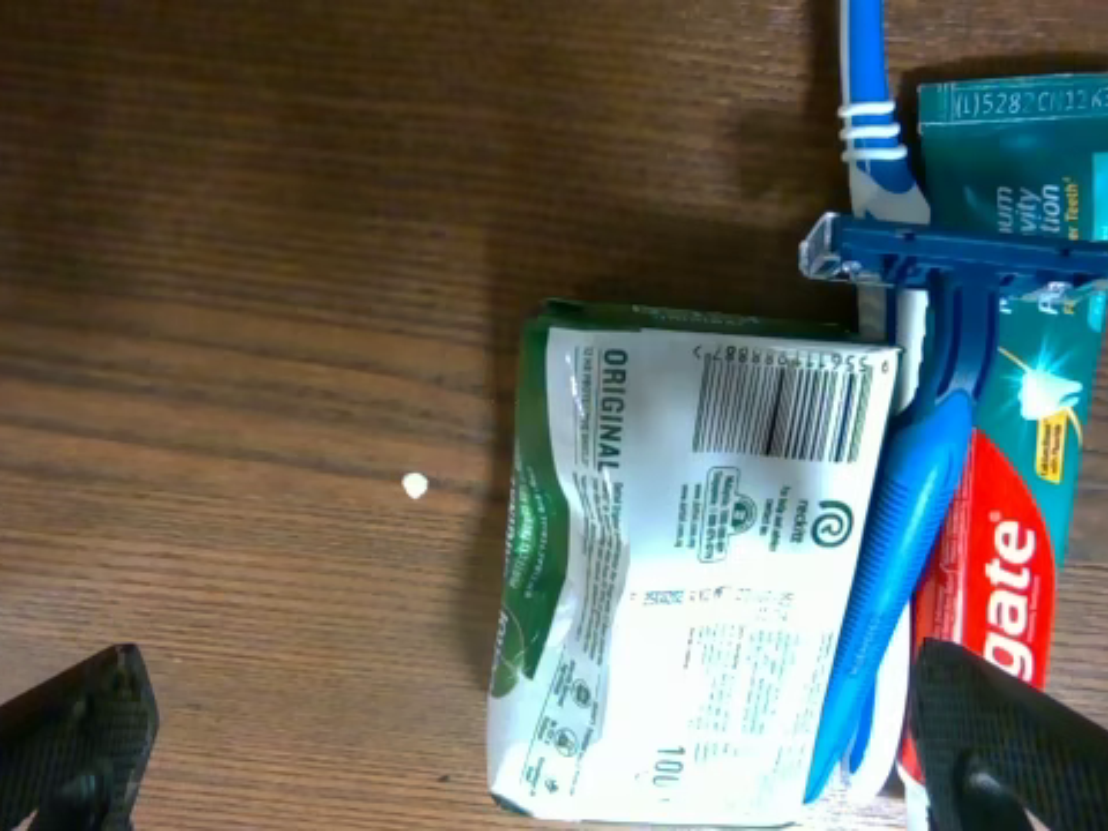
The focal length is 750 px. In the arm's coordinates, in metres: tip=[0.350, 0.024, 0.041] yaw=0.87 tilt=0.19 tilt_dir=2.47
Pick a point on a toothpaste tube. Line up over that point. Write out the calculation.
Toothpaste tube: at (1030, 139)
Spot straight below the gripper: (514, 567)
Error right in the picture: about 0.083 m
Error up in the picture: about 0.071 m
Picture right, in the arm's axes = (cos(yaw), sin(yaw)) = (cos(0.87), sin(0.87)) = (0.645, 0.764)
Picture up, in the arm's axes = (-sin(yaw), cos(yaw)) = (-0.764, 0.645)
Move = error right * picture right + error up * picture up = 0.083 * (0.645, 0.764) + 0.071 * (-0.764, 0.645) = (-0.001, 0.109) m
Target = tip + move = (0.350, 0.024) + (-0.001, 0.109) = (0.349, 0.133) m
Distance to move = sqrt((-0.001)^2 + 0.109^2) = 0.109 m
Lined up to begin with (within 0.02 m)? 0.109 >= 0.02, so no
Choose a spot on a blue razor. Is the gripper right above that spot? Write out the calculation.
Blue razor: at (972, 268)
Spot straight below the gripper: (514, 567)
Error right in the picture: about 0.067 m
Error up in the picture: about 0.051 m
Picture right, in the arm's axes = (cos(yaw), sin(yaw)) = (cos(0.87), sin(0.87)) = (0.645, 0.764)
Picture up, in the arm's axes = (-sin(yaw), cos(yaw)) = (-0.764, 0.645)
Move = error right * picture right + error up * picture up = 0.067 * (0.645, 0.764) + 0.051 * (-0.764, 0.645) = (0.004, 0.084) m
Target = tip + move = (0.350, 0.024) + (0.004, 0.084) = (0.354, 0.108) m
Distance to move = sqrt(0.004^2 + 0.084^2) = 0.084 m
Lined up (within 0.02 m)? 0.084 >= 0.02, so no
